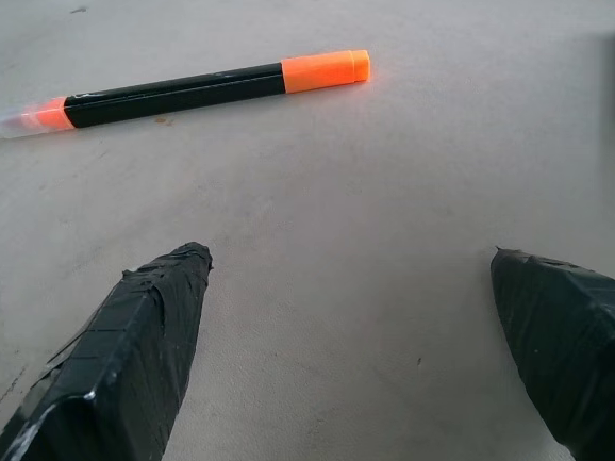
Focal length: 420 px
Query: Now find how far the point at [306, 102] is from the orange pen near [184, 88].
A: 46 millimeters
B: 91 millimeters
Result: A
Query: Tell me how far into the scene the point at [273, 166] sits, measured from the camera.
A: 61 millimeters
B: 40 millimeters
C: 138 millimeters
D: 91 millimeters
Result: C
Query: From the camera's point of view, is the point at [323, 239] or the point at [548, 70] farther away?
A: the point at [548, 70]
B: the point at [323, 239]
Result: A
